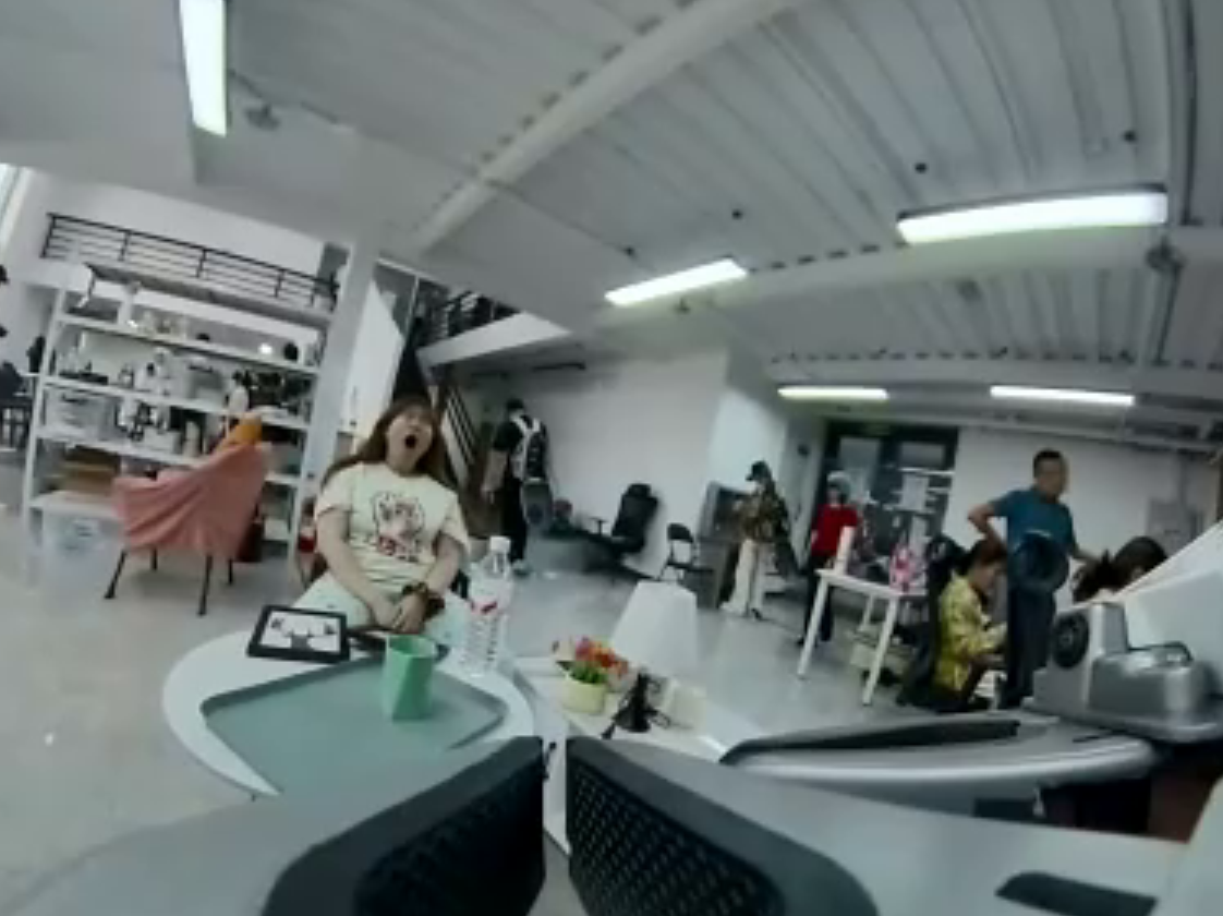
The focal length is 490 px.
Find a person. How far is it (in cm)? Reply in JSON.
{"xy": [384, 528], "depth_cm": 139.1}
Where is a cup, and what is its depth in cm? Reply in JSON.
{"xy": [413, 682], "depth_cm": 56.3}
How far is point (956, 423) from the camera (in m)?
4.39
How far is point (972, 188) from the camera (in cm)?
177.0
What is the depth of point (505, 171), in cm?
257.9
